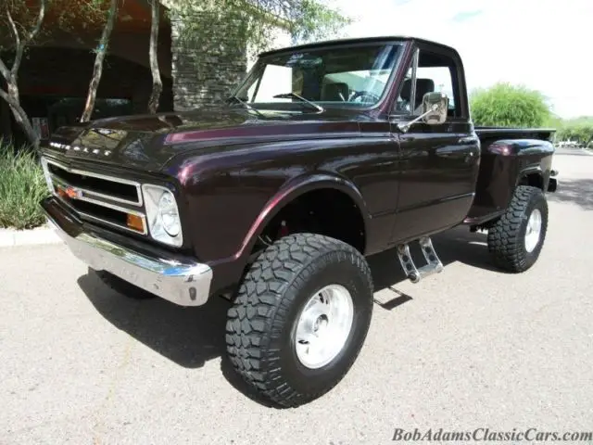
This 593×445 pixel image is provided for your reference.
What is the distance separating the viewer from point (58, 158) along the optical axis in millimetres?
2824

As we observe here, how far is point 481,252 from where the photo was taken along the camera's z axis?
5441 millimetres

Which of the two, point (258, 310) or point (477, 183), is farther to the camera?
point (477, 183)

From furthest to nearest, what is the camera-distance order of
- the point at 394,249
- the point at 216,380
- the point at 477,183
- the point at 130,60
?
the point at 130,60
the point at 394,249
the point at 477,183
the point at 216,380

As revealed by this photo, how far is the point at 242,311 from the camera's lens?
2.31 metres

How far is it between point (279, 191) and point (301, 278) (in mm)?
431

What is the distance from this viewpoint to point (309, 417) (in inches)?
95.7

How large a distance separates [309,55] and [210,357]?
2.20 m

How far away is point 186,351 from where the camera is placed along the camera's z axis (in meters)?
3.06

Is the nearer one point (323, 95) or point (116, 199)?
point (116, 199)

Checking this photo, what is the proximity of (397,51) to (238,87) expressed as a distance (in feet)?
4.29

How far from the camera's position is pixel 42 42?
11586 millimetres

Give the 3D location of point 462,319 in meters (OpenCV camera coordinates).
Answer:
(1.24, 0.72, 3.63)

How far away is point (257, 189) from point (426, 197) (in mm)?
1508

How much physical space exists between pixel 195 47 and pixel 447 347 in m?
7.67

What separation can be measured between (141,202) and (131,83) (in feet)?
51.0

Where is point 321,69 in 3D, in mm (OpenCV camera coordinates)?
(172, -1067, 3406)

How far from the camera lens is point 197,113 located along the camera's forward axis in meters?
3.09

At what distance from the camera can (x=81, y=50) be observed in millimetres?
14648

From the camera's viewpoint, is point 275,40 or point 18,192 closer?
point 18,192

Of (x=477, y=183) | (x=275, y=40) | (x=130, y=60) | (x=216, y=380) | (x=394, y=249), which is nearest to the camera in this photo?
(x=216, y=380)

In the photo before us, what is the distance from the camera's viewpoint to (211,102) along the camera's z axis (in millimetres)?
9430

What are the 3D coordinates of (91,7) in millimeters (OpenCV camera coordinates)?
(-3215, -3360, 7625)
